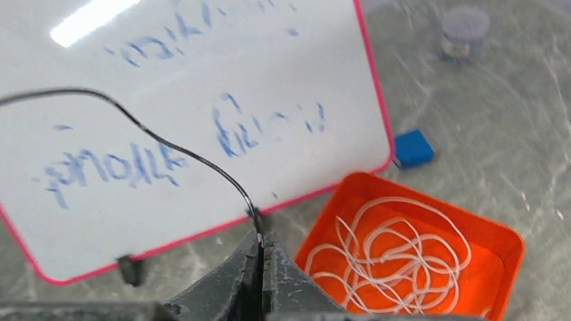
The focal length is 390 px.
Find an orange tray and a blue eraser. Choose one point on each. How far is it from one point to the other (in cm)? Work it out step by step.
Orange tray: at (488, 276), depth ~ 39.5 cm
Blue eraser: at (413, 155), depth ~ 46.4 cm
Offset across the image ~ 14.0 cm
Depth offset = 46.4 - 39.5 = 6.9 cm
Straight-line distance = sqrt(offset across the image**2 + depth offset**2) = sqrt(14.0**2 + 6.9**2) = 15.6 cm
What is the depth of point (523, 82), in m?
0.526
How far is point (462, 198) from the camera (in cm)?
44.8
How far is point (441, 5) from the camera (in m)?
0.633
